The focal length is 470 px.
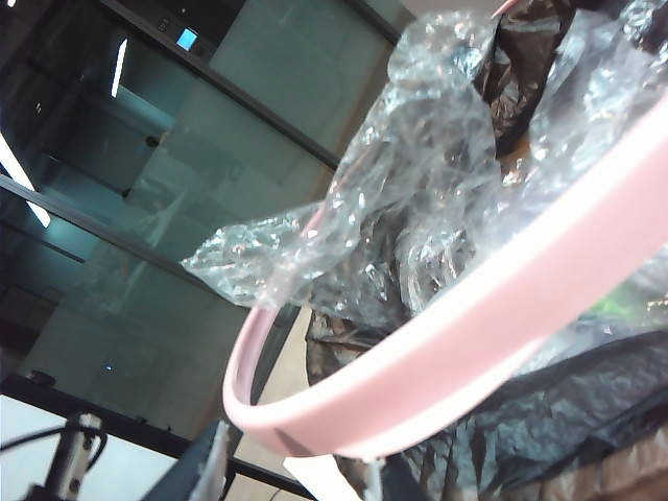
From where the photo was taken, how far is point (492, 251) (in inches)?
6.96

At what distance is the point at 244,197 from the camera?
285.1 cm

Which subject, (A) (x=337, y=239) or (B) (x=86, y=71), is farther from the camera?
(B) (x=86, y=71)

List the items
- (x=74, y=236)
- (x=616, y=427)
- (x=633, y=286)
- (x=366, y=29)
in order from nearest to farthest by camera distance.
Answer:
(x=616, y=427) < (x=633, y=286) < (x=74, y=236) < (x=366, y=29)

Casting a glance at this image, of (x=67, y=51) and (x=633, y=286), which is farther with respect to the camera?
(x=67, y=51)

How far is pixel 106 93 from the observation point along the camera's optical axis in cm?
275.8

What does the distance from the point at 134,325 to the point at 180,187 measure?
0.795 m

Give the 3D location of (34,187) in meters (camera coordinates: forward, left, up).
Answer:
(2.574, 1.647, 0.333)

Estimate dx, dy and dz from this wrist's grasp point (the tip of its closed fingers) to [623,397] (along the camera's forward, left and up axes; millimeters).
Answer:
(26, -81, -1)

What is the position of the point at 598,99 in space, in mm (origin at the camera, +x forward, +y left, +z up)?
(156, -85, 49)

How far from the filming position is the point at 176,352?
8.682 ft

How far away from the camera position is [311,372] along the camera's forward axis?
23.1 centimetres

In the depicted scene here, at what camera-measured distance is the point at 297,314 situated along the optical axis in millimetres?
2915

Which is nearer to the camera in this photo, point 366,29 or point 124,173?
point 124,173

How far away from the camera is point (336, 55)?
3.160 metres

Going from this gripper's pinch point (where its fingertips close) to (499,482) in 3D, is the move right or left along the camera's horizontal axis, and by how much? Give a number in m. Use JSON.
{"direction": "right", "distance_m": 0.050}

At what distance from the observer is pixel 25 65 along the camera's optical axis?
261.9 cm

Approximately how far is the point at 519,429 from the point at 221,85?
9.619ft

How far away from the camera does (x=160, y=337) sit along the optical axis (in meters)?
2.609

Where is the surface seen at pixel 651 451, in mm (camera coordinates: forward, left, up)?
(97, -64, -41)

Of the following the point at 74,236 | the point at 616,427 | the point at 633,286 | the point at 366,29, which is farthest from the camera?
the point at 366,29

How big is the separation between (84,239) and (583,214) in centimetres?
287.8

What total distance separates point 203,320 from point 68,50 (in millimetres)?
1714

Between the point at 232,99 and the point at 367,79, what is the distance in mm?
964

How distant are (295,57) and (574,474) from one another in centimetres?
320.0

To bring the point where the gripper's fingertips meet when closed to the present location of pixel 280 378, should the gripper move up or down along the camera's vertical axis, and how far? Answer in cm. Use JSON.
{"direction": "down", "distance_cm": 69.4}

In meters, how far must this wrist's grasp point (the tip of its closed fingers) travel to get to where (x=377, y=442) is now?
0.017
